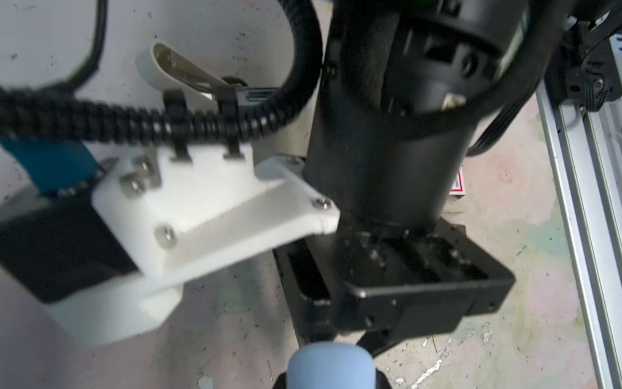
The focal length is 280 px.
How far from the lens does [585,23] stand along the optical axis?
27.4 cm

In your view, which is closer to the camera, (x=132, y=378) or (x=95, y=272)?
(x=95, y=272)

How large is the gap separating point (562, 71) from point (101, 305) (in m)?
0.383

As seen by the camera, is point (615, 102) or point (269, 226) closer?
point (269, 226)

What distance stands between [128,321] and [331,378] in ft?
0.219

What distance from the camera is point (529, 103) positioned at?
0.877 feet

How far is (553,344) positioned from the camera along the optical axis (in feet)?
0.691

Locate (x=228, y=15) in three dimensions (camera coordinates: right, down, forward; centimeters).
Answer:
(-7.1, -14.6, 27.0)

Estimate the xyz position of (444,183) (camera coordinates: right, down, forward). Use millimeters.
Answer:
(47, -3, 97)

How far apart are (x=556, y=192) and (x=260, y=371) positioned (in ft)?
0.956

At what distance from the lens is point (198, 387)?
0.192 metres

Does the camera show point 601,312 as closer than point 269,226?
No

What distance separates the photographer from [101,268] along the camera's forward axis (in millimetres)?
90

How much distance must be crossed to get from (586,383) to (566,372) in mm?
19

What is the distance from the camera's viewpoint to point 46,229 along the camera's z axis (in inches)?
3.34

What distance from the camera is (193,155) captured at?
3.59 inches

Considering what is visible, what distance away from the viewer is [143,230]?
9.0 centimetres
